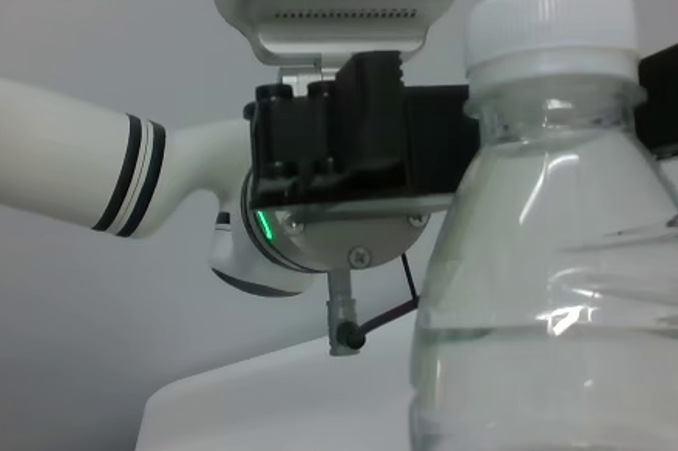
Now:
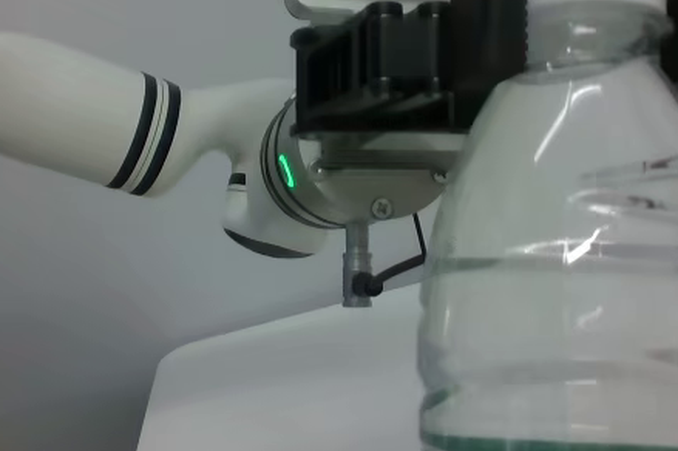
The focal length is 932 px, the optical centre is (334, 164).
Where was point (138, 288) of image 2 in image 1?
[125, 326]
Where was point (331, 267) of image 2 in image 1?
[319, 308]
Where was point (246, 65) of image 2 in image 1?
[230, 101]
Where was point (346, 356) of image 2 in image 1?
[336, 391]
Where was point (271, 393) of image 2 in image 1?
[260, 430]
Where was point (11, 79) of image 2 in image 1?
out of view
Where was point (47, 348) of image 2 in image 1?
[34, 389]
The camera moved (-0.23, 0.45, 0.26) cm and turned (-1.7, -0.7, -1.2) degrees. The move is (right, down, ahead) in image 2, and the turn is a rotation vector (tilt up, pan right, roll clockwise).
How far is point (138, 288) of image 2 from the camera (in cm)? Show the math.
Same point in image 1: (125, 326)
Lens distortion: small
With the camera's turn undone = (125, 326) rotated by (1.7, 0.7, 1.2) degrees = (135, 293)
Shift in y = 293 - 288 = 5 px, too small to triangulate
Depth by eye: about 77.4 cm
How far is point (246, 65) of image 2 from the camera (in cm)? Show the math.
Same point in image 1: (230, 101)
Lens distortion: small
With the camera's turn undone = (230, 101) rotated by (1.7, 0.7, 1.2) degrees = (243, 71)
Shift in y = 71 - 65 = 6 px, too small to triangulate
Depth by eye: about 74.3 cm
